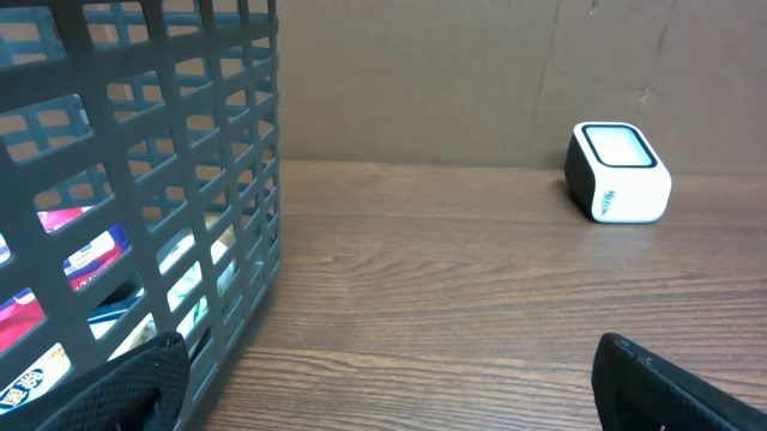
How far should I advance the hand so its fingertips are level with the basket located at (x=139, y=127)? 6.6 cm along the approach axis.
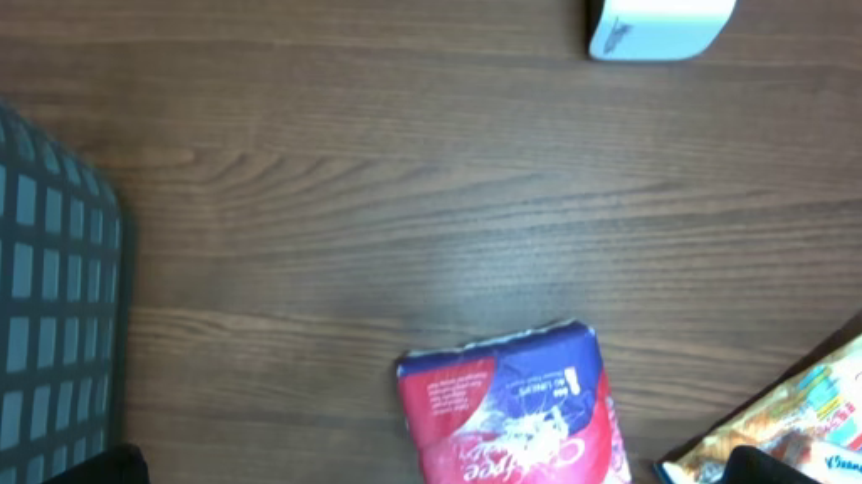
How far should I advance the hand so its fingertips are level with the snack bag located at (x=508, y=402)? 20.9 cm along the approach axis.
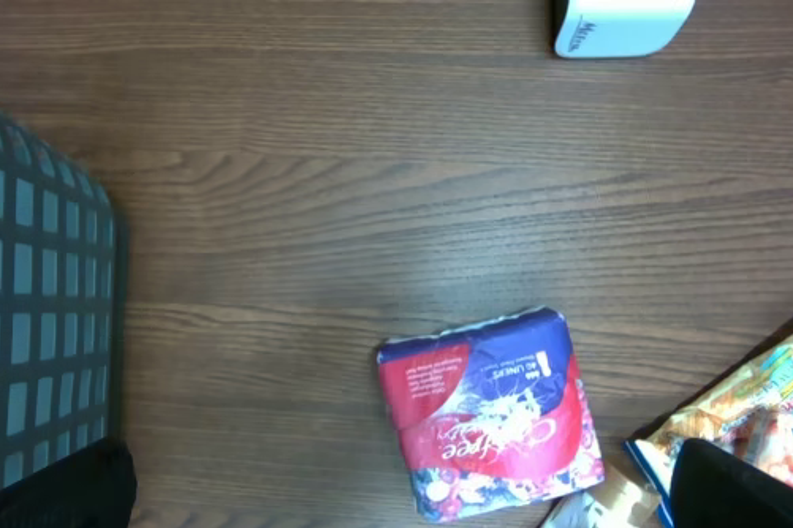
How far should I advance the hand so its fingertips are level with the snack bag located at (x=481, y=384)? 21.1 cm along the approach axis.
